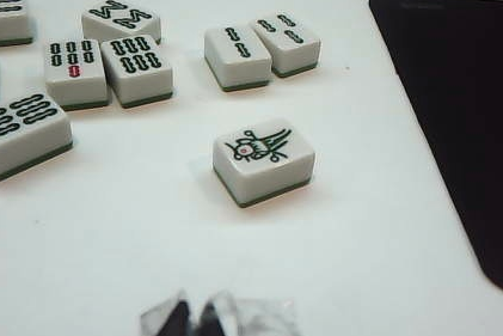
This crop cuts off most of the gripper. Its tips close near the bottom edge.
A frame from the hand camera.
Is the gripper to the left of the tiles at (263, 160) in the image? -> Yes
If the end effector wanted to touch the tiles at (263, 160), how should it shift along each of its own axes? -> 0.6 inches right, 2.8 inches down and 6.1 inches forward
